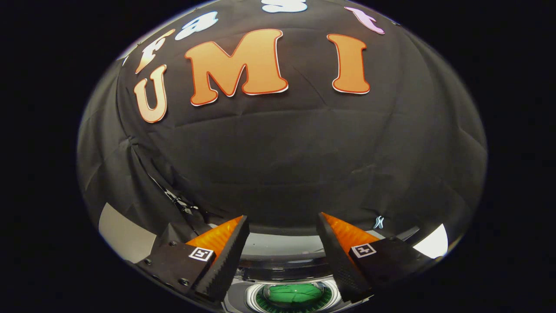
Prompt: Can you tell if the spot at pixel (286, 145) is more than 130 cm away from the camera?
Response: No.

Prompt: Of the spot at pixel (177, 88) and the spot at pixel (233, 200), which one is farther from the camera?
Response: The spot at pixel (233, 200).

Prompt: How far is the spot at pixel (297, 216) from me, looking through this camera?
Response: About 88.3 cm.

